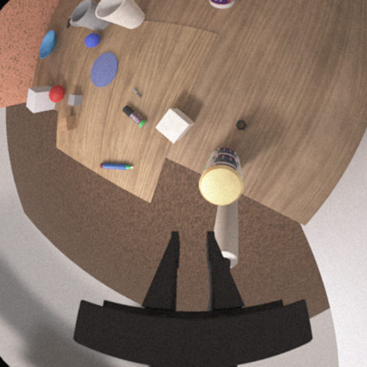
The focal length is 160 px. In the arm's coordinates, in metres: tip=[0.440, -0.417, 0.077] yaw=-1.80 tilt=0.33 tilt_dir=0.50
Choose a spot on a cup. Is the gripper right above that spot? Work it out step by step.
Cup: pixel (124, 19)
Spot straight below the gripper: (209, 182)
Gap right in the image ≈ -0.179 m
Gap up in the image ≈ 0.324 m
Image right, in the arm's axes = (cos(yaw), sin(yaw)) = (cos(-1.80), sin(-1.80)) = (-0.227, -0.974)
Image up, in the arm's axes = (-sin(yaw), cos(yaw)) = (0.974, -0.227)
Move = gap right × image right + gap up × image up = -0.179 × (-0.227, -0.974) + 0.324 × (0.974, -0.227) = (0.356, 0.101) m
New position = tip + move = (0.440, -0.417) + (0.356, 0.101) = (0.796, -0.316) m
Length of the move = √(0.356² + 0.101²) = 0.370 m
Lined up (within 0.02 m)? 0.370 ≥ 0.02, so no
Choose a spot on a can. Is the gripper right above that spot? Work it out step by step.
Can: pixel (221, 177)
Spot straight below the gripper: (209, 182)
Gap right in the image ≈ 0.017 m
Gap up in the image ≈ 0.010 m
Image right, in the arm's axes = (cos(yaw), sin(yaw)) = (cos(-1.80), sin(-1.80)) = (-0.227, -0.974)
Image up, in the arm's axes = (-sin(yaw), cos(yaw)) = (0.974, -0.227)
Move = gap right × image right + gap up × image up = 0.017 × (-0.227, -0.974) + 0.010 × (0.974, -0.227) = (0.006, -0.019) m
New position = tip + move = (0.440, -0.417) + (0.006, -0.019) = (0.446, -0.436) m
Length of the move = √(0.006² + (-0.019)²) = 0.01992 m
Lined up (within 0.02 m)? 0.01992 < 0.02, so yes
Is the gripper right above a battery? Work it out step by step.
Battery: pixel (134, 116)
Spot straight below the gripper: (209, 182)
Gap right in the image ≈ -0.176 m
Gap up in the image ≈ 0.095 m
Image right, in the arm's axes = (cos(yaw), sin(yaw)) = (cos(-1.80), sin(-1.80)) = (-0.227, -0.974)
Image up, in the arm's axes = (-sin(yaw), cos(yaw)) = (0.974, -0.227)
Move = gap right × image right + gap up × image up = -0.176 × (-0.227, -0.974) + 0.095 × (0.974, -0.227) = (0.132, 0.150) m
New position = tip + move = (0.440, -0.417) + (0.132, 0.150) = (0.572, -0.267) m
Length of the move = √(0.132² + 0.150²) = 0.200 m
Lined up (within 0.02 m)? 0.200 ≥ 0.02, so no
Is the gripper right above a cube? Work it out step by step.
Cube: pixel (174, 124)
Spot straight below the gripper: (209, 182)
Gap right in the image ≈ -0.074 m
Gap up in the image ≈ 0.076 m
Image right, in the arm's axes = (cos(yaw), sin(yaw)) = (cos(-1.80), sin(-1.80)) = (-0.227, -0.974)
Image up, in the arm's axes = (-sin(yaw), cos(yaw)) = (0.974, -0.227)
Move = gap right × image right + gap up × image up = -0.074 × (-0.227, -0.974) + 0.076 × (0.974, -0.227) = (0.091, 0.055) m
New position = tip + move = (0.440, -0.417) + (0.091, 0.055) = (0.531, -0.362) m
Length of the move = √(0.091² + 0.055²) = 0.106 m
Lined up (within 0.02 m)? 0.106 ≥ 0.02, so no
